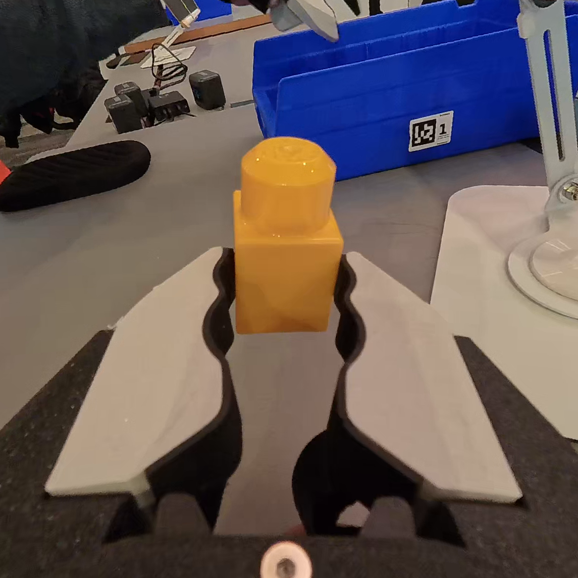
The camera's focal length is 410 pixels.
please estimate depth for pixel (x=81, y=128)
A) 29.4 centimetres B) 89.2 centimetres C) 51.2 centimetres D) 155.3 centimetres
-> B)
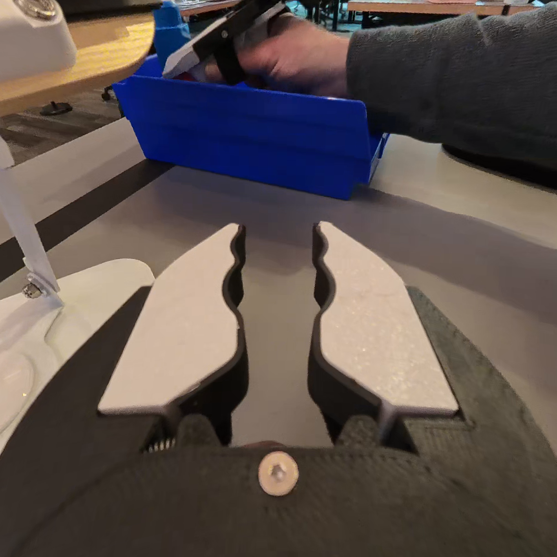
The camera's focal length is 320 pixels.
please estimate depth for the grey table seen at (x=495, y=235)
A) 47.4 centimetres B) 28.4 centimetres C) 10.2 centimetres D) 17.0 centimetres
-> B)
